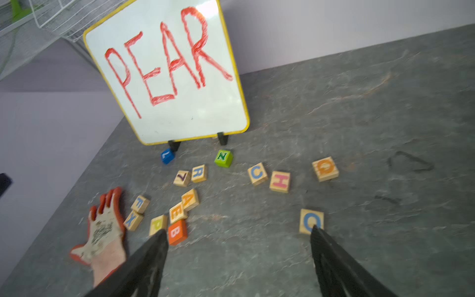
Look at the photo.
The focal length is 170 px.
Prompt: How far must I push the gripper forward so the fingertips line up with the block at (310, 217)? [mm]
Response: Approximately 109mm.

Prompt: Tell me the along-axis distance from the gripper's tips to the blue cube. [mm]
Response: About 311mm along the axis.

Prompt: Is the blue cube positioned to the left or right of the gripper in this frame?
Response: I'd say left.

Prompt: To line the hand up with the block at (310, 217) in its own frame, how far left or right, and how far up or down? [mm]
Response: It's 102mm to the right and 105mm down.

